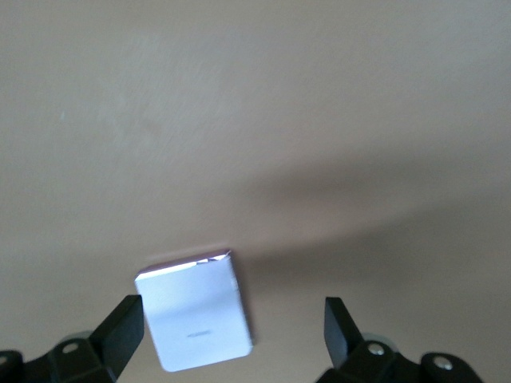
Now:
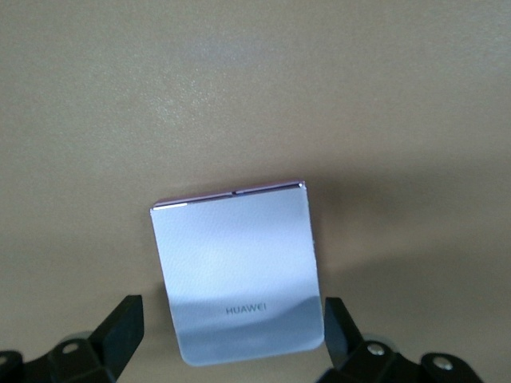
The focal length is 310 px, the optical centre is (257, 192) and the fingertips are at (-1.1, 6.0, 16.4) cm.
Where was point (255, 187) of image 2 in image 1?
[204, 258]
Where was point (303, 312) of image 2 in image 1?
[235, 334]
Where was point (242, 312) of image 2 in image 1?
[197, 336]
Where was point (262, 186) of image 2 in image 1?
[208, 256]
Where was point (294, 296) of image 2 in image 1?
[229, 325]
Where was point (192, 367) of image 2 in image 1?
[170, 372]
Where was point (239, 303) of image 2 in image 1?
[194, 330]
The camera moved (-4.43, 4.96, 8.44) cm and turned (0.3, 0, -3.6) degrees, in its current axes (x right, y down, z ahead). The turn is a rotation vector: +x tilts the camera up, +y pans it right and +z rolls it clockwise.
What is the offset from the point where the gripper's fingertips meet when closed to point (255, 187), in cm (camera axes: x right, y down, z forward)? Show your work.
In image 1: (204, 258)
Lens distortion: small
Without the rotation = (204, 258) rotated by (-0.3, 0, 3.6) degrees = (200, 256)
Parallax in y = 256 - 187 = 69 px
Pixels from centre = 256 - 192 = 64 px
Depth = (focal length * move down - pixels from centre * move ahead) / parallax = (310 * 4.96 - 64 * 8.44) / 69 = (1537.6 - 540.16) / 69 = 997.44 / 69 = 14.5 cm
Right of the camera = (x - centre x) * depth / focal length = (255 - 257) * 14.5 / 310 = -0.1 cm
Down from the camera = (y - centre y) * depth / focal length = (187 - 192) * 14.5 / 310 = -0.2 cm
Offset = (right, down, depth) - fingertips = (-0.1, -0.2, 14.5) - (-1.1, 6.0, 16.4) = (1.0, -6.2, -1.9) cm
Between the fingers? no
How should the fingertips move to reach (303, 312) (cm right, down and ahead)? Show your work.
In image 1: (235, 334)
Lens distortion: small
Without the rotation = (235, 334) rotated by (-0.3, 0, 3.6) degrees = (226, 334)
Parallax in x = 226 - 303 = -77 px
Pixels from centre = 226 - 257 = -31 px
Depth = (focal length * move right - pixels from centre * move ahead) / parallax = (310 * (-4.43) - (-31) * 8.44) / (-77) = (-1373.3 - (-261.64)) / (-77) = -1111.66 / (-77) = 14.4 cm
Right of the camera = (x - centre x) * depth / focal length = (303 - 257) * 14.4 / 310 = 2.1 cm
Down from the camera = (y - centre y) * depth / focal length = (312 - 192) * 14.4 / 310 = 5.6 cm
Offset = (right, down, depth) - fingertips = (2.1, 5.6, 14.4) - (-1.1, 6.0, 16.4) = (3.2, -0.4, -2.0) cm
Between the fingers? maybe
